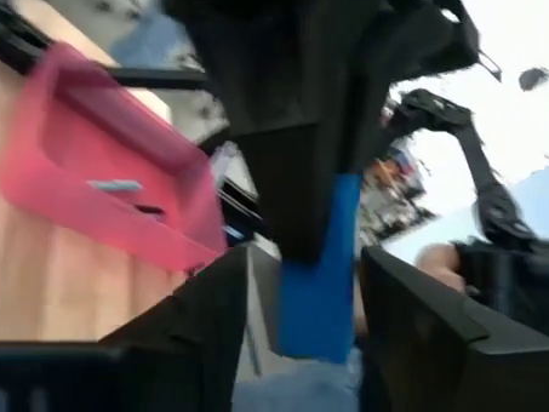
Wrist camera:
<question>So how far away from us is the eraser at pixel (318, 267) in this picture? Measure in centimetres. Roughly is fine. Just the number.</question>
<answer>11</answer>
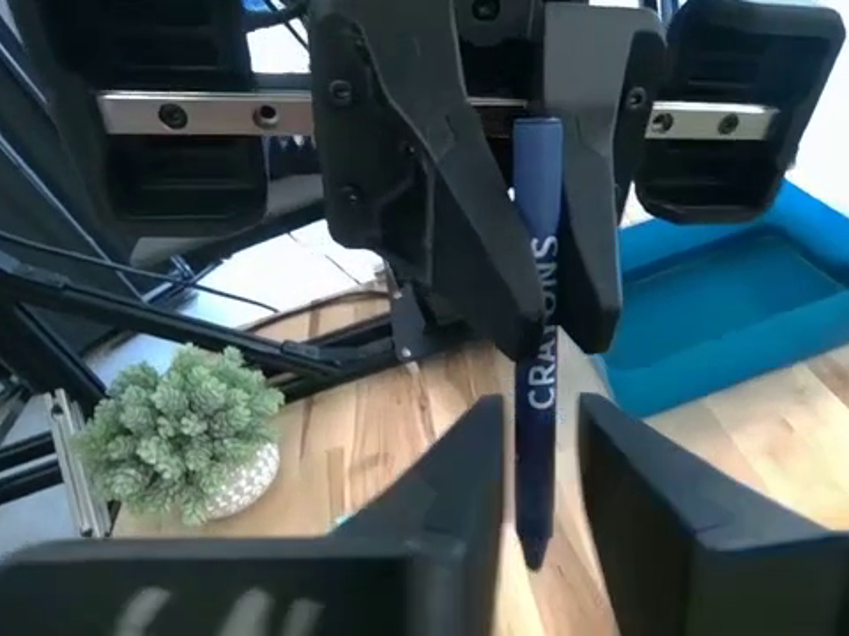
<question>So how far away from us is the blue crayon at pixel (538, 354) in this picture? Measure in centimetres. Roughly is fine. Just the number.</question>
<answer>10</answer>
